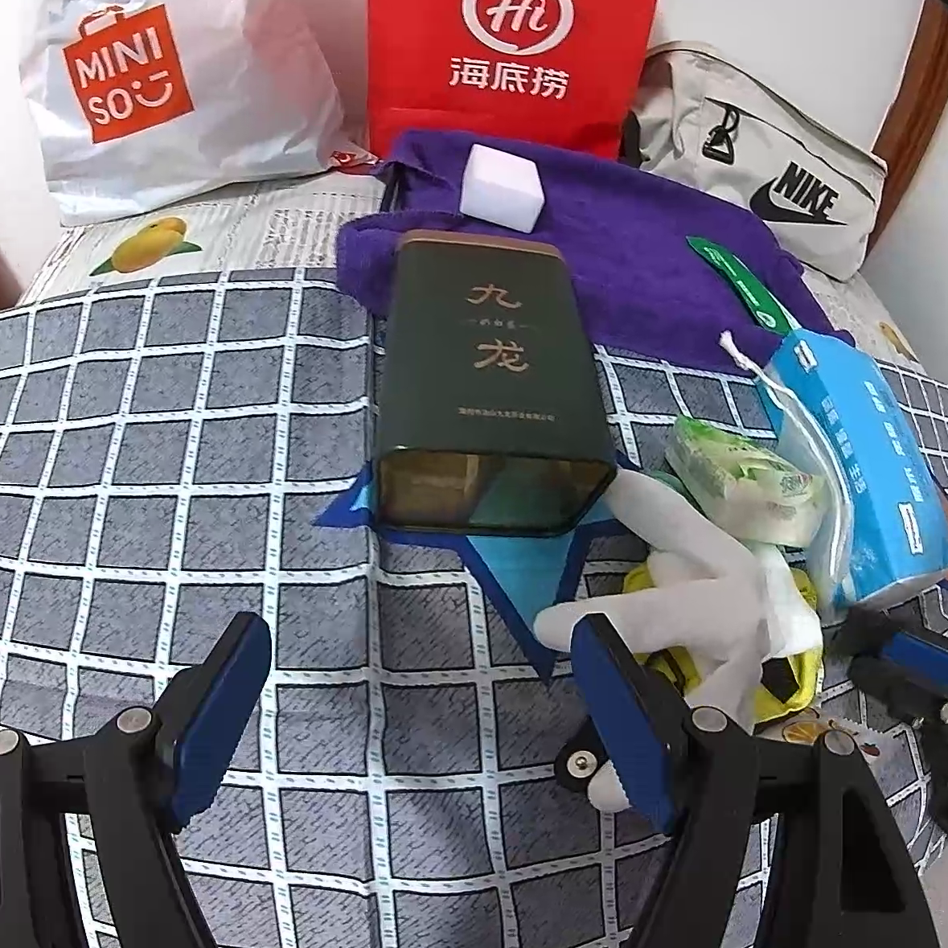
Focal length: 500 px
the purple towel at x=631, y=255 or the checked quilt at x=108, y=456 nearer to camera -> The checked quilt
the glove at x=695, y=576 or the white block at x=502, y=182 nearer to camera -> The glove
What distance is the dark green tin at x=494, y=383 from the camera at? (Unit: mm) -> 160 millimeters
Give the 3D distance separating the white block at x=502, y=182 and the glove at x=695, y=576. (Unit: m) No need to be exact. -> 0.27 meters
